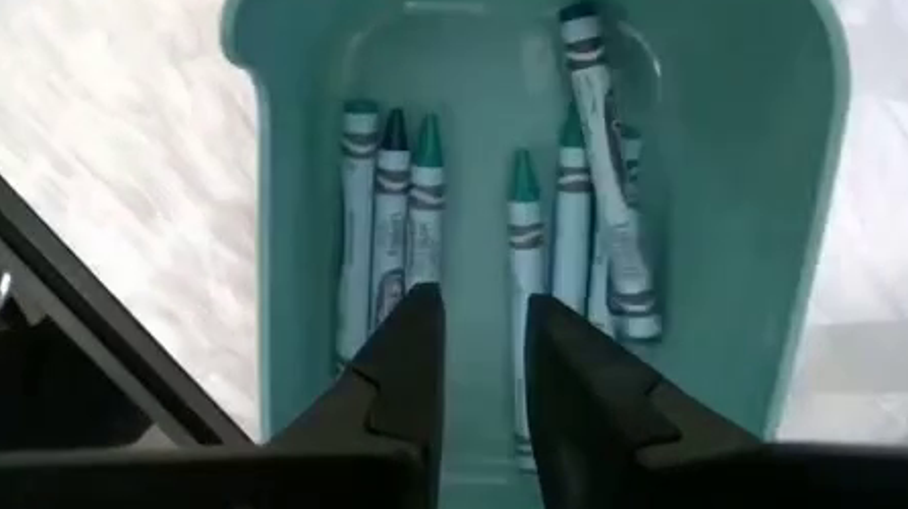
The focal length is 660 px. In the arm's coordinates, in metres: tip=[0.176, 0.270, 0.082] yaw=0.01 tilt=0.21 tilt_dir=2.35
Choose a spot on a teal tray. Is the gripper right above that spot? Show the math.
Teal tray: at (391, 13)
Spot straight below the gripper: (508, 236)
Offset right in the picture ≈ -0.029 m
Offset up in the picture ≈ 0.054 m
Picture right, in the arm's axes = (cos(yaw), sin(yaw)) = (cos(0.01), sin(0.01)) = (1.000, 0.010)
Picture up, in the arm's axes = (-sin(yaw), cos(yaw)) = (-0.010, 1.000)
Move = offset right × picture right + offset up × picture up = -0.029 × (1.000, 0.010) + 0.054 × (-0.010, 1.000) = (-0.030, 0.054) m
Target = tip + move = (0.176, 0.270) + (-0.030, 0.054) = (0.146, 0.324) m
Length of the move = √((-0.030)² + 0.054²) = 0.062 m
Lined up (within 0.02 m)? 0.062 ≥ 0.02, so no
